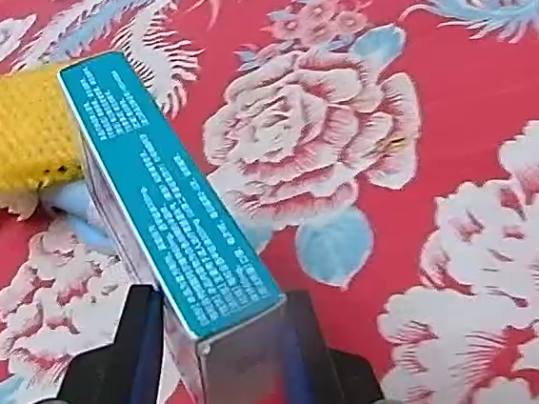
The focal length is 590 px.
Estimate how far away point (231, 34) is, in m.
0.362
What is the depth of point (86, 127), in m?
0.146
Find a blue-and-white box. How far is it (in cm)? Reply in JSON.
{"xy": [174, 231], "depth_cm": 12.4}
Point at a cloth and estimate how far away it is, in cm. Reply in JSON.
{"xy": [386, 97], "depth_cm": 28.1}
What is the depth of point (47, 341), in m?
0.250
